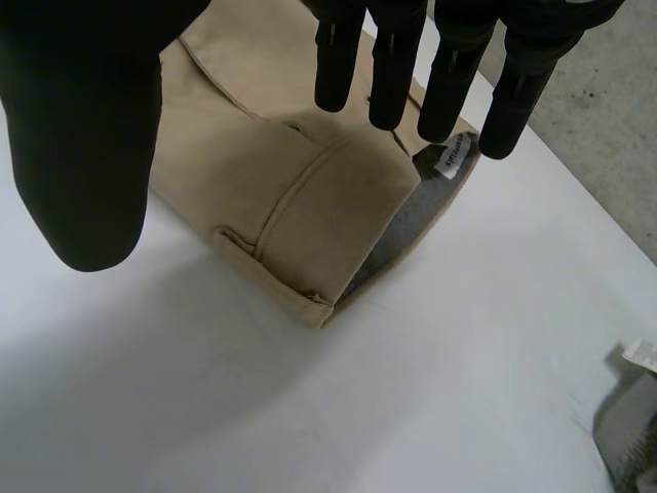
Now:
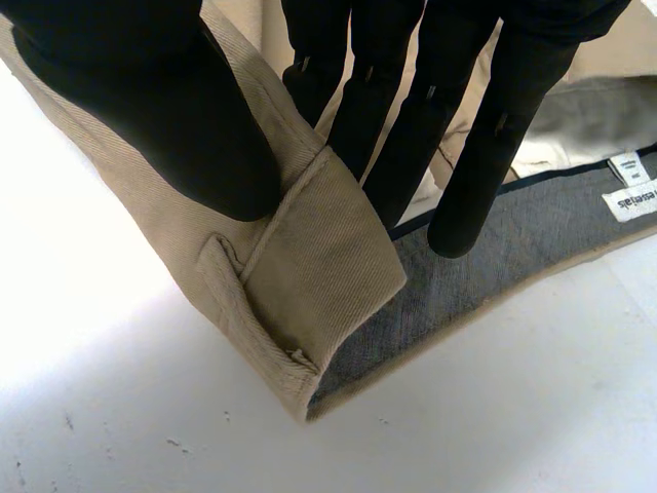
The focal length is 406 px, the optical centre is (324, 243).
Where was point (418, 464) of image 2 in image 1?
out of view
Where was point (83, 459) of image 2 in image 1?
out of view
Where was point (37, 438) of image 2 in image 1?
out of view
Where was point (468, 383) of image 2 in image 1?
out of view
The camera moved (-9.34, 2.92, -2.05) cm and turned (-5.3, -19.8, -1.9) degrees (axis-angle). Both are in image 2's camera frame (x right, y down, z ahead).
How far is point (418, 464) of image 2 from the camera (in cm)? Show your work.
In image 1: out of view, so can't triangulate
Estimated depth ≈ 14.1 cm
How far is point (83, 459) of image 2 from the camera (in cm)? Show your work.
In image 1: out of view, so can't triangulate
Estimated depth ≈ 12.3 cm
